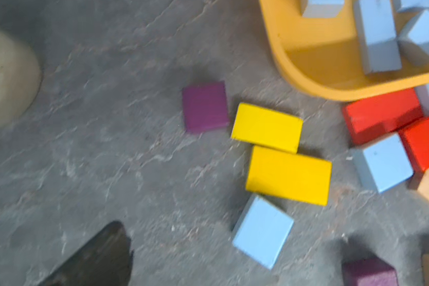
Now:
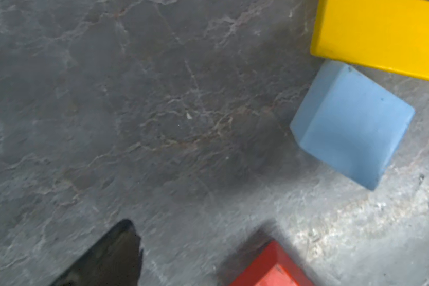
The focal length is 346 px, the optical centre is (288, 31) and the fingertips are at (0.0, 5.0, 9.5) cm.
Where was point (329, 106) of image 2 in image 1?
[248, 221]
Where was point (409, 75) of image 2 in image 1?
[300, 200]
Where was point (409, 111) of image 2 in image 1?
[290, 223]
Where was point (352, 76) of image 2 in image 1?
[260, 202]
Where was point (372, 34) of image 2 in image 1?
[277, 177]
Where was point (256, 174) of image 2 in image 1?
[210, 265]
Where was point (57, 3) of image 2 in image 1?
[106, 162]
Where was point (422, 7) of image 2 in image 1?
[303, 160]
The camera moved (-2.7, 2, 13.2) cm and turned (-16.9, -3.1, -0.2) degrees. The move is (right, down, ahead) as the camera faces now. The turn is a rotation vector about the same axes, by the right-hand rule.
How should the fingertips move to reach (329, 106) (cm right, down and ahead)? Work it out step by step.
Same point in image 1: (248, 221)
Lens distortion: small
With the camera's turn undone = (248, 221) rotated by (16.9, 3.1, 0.2) degrees = (270, 103)
Shift in x = 270 - 329 = -59 px
Pixels from centre = 270 - 288 = -18 px
Depth = (focal length * move right - pixels from centre * move ahead) / shift = (346 * (-2.7) - (-18) * 13.2) / (-59) = (-934.2 - (-237.6)) / (-59) = -696.6 / (-59) = 11.8 cm
Right of the camera ~ 1.4 cm
Down from the camera ~ 2.4 cm
From the fingertips = (right, down, depth) - fingertips = (1.4, 2.4, 11.8) - (0.0, 5.0, 9.5) = (1.4, -2.6, 2.3) cm
Is that point where the fingertips would close? no
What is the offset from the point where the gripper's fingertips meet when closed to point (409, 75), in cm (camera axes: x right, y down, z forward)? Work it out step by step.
Same point in image 1: (300, 200)
Lens distortion: small
With the camera's turn undone = (300, 200) rotated by (16.9, 3.1, 0.2) degrees = (317, 87)
Shift in x = 317 - 409 = -92 px
Pixels from centre = 317 - 288 = 29 px
Depth = (focal length * move right - pixels from centre * move ahead) / shift = (346 * (-2.7) - 29 * 13.2) / (-92) = (-934.2 - 382.8) / (-92) = -1317 / (-92) = 14.3 cm
Right of the camera = (x - centre x) * depth / focal length = (409 - 288) * 14.3 / 346 = 5.0 cm
Down from the camera = (y - centre y) * depth / focal length = (75 - 31) * 14.3 / 346 = 1.8 cm
From the fingertips = (right, down, depth) - fingertips = (5.0, 1.8, 14.3) - (0.0, 5.0, 9.5) = (5.0, -3.2, 4.8) cm
Is that point where the fingertips would close? no
